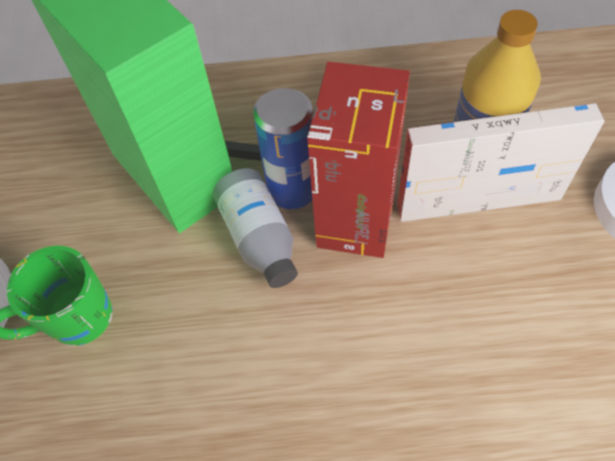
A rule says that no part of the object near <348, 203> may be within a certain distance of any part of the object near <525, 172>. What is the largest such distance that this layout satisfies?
5 mm.
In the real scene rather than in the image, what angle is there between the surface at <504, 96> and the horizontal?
64 deg.
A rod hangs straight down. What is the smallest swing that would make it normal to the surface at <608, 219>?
89 deg.
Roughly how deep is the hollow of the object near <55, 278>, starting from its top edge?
71 mm.
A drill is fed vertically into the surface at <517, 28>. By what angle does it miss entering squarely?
0 deg.
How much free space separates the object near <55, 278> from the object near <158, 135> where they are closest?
89 mm.
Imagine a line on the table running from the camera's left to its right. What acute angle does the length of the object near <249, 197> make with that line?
65 deg.
